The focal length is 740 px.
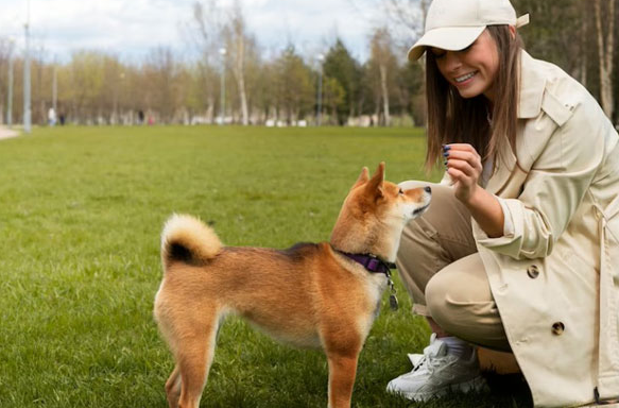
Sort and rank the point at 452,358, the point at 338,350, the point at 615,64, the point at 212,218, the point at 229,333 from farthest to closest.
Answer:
the point at 615,64 → the point at 212,218 → the point at 229,333 → the point at 452,358 → the point at 338,350

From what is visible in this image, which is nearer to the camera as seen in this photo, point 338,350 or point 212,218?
point 338,350

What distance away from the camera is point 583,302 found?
3.05m

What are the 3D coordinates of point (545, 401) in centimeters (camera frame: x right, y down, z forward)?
(98, 82, 305)

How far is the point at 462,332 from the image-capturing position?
3.22 metres

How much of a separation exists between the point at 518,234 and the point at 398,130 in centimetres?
5349

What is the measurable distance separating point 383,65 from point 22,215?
6178 cm

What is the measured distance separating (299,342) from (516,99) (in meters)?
1.36

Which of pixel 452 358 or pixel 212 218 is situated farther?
pixel 212 218

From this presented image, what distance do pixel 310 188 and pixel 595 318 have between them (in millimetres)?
9656

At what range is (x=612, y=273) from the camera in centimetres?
304

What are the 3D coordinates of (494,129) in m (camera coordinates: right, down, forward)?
(0.78, -0.32, 3.09)

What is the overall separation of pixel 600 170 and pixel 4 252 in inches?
211

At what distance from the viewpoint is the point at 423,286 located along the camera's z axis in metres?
3.73

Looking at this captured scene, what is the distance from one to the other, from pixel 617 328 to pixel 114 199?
9059 millimetres

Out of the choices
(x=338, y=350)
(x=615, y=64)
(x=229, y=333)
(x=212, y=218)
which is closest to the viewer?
(x=338, y=350)

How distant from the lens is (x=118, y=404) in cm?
338

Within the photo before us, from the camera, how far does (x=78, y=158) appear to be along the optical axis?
65.6 ft

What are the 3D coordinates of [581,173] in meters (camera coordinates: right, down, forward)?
(1.11, -0.12, 2.97)

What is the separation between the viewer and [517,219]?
2917mm

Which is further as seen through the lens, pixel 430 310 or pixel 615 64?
pixel 615 64

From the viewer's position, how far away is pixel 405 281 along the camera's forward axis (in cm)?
381

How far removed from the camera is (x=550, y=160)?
301cm
